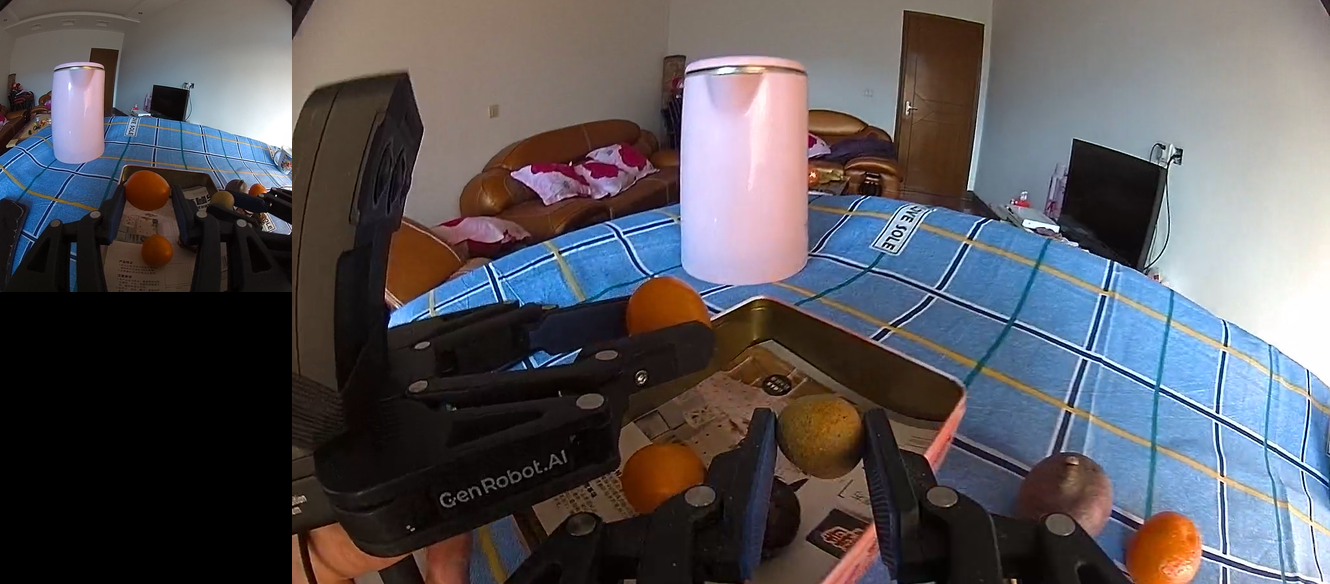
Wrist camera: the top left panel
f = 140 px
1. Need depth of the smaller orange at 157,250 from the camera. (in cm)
10.7 cm
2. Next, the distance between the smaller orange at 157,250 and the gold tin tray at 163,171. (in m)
0.137 m
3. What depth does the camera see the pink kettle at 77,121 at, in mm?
252 mm
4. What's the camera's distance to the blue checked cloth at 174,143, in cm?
40.4 cm
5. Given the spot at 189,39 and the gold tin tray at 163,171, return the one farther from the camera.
The spot at 189,39
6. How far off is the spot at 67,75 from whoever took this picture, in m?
0.203 m
